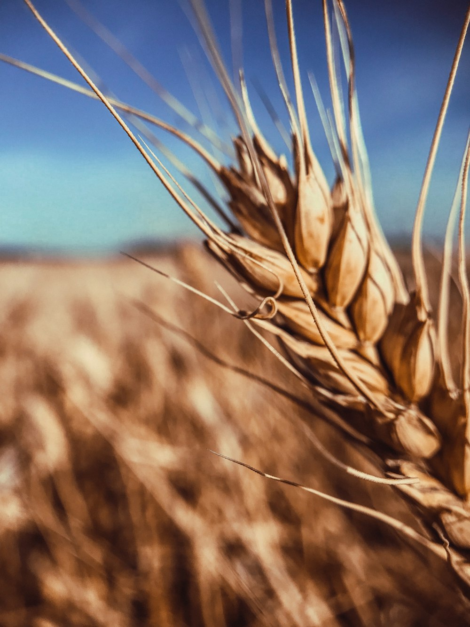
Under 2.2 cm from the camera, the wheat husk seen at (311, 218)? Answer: No
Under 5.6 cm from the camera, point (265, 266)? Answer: Yes
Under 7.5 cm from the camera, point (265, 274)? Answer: Yes
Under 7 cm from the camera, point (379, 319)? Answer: Yes
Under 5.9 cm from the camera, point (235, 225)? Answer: Yes
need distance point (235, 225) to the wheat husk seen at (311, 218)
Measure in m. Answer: Roughly 0.007 m in a straight line.
